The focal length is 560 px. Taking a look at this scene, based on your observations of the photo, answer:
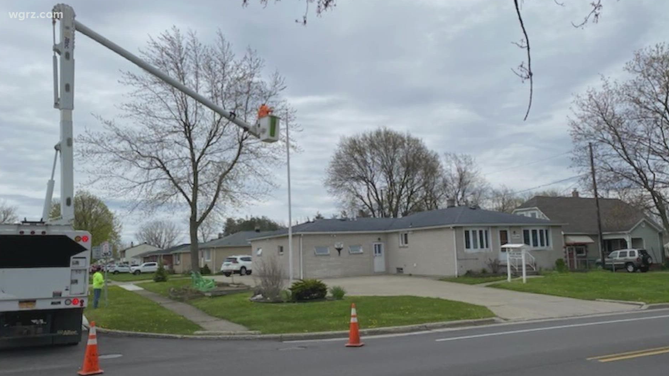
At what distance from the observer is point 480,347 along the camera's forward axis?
36.1 ft

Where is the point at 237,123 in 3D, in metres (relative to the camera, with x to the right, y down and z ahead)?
(-2.21, -1.46, 12.85)

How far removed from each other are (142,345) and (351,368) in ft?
20.5

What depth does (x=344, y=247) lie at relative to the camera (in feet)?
118

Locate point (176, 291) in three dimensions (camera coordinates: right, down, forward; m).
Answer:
(-7.19, 4.69, 25.67)

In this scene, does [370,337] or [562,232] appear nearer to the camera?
[370,337]

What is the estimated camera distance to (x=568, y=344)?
11.0 m

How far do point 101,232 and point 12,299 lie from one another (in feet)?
198

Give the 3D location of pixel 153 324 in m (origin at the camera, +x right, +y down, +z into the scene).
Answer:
(-5.21, 3.93, 16.24)

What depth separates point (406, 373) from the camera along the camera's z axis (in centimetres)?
854

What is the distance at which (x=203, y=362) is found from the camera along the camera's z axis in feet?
34.0

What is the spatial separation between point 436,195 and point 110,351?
5216 cm

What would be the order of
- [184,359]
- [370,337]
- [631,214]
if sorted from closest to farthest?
[184,359]
[370,337]
[631,214]

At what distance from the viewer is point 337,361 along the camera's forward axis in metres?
9.86

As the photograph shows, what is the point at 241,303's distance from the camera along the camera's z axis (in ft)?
65.9

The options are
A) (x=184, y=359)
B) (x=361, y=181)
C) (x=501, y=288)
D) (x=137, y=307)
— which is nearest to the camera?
(x=184, y=359)

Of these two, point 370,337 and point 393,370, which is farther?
point 370,337

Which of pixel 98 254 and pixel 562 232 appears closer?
pixel 98 254

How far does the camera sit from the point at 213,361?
34.3 feet

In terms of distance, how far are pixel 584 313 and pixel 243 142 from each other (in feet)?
63.0

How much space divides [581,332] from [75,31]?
527 inches

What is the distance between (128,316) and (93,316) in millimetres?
1548

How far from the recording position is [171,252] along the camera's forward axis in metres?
70.3
